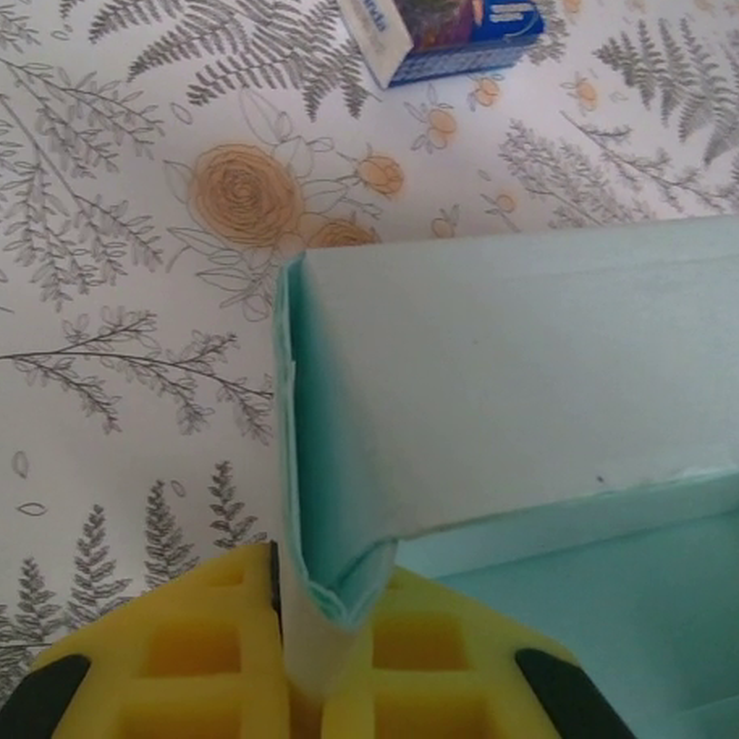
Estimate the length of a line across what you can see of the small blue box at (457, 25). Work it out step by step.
Actual size ≈ 8.3 cm
Edge pixels: (346, 25), (544, 25)
Size in the image = 544 - 346 = 198 px
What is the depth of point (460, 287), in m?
0.07
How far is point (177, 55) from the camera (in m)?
0.22
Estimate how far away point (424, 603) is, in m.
0.07
